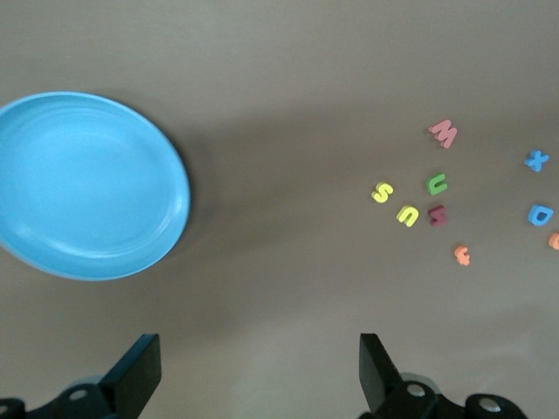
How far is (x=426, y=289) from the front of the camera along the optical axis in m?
0.502

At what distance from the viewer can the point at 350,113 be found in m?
0.381

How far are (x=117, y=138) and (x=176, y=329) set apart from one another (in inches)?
9.96

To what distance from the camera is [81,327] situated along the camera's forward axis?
416 millimetres

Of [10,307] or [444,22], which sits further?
[10,307]

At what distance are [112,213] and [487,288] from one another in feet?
1.788

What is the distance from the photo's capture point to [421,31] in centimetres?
36.2

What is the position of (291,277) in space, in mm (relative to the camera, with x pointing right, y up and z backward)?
(12, -84, -447)

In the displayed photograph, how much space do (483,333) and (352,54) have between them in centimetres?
49.9

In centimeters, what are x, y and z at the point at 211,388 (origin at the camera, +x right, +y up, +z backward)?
(-10.3, -25.7, -49.4)

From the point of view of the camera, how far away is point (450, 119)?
407 mm

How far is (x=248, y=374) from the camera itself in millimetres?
497

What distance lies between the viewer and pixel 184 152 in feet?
1.185

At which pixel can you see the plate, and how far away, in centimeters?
[88, 183], 34.9 centimeters

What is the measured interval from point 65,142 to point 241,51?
197 millimetres

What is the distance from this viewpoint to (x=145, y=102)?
13.23 inches

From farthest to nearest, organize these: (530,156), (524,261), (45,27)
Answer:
1. (524,261)
2. (530,156)
3. (45,27)

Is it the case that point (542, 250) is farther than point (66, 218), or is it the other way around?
point (542, 250)
